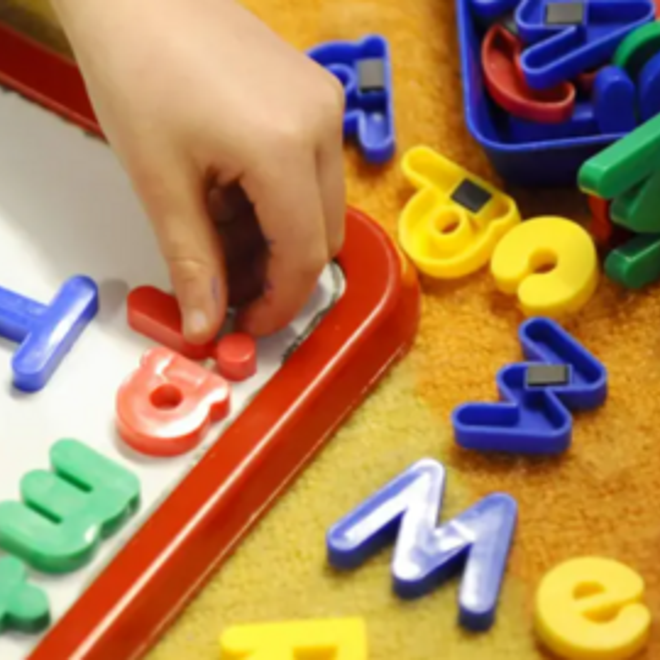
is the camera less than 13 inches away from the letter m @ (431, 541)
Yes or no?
no
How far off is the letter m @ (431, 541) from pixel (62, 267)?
About 4.7 inches.
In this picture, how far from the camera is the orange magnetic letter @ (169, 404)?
Estimated at 18.7 inches.
